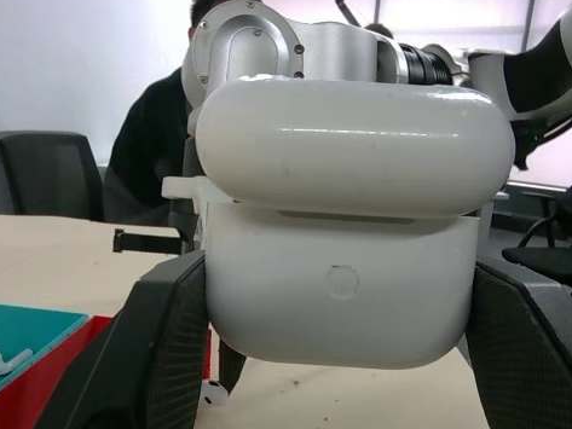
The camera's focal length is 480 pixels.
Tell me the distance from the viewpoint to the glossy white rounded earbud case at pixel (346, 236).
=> Roughly 8.5 cm.
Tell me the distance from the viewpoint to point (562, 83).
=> Roughly 32.4 cm.
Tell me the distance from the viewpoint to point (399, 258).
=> Roughly 8.3 cm.
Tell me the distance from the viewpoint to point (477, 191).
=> Roughly 7.6 cm.
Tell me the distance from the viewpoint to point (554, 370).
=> Roughly 6.1 cm.
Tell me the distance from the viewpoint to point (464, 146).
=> Roughly 7.4 cm.
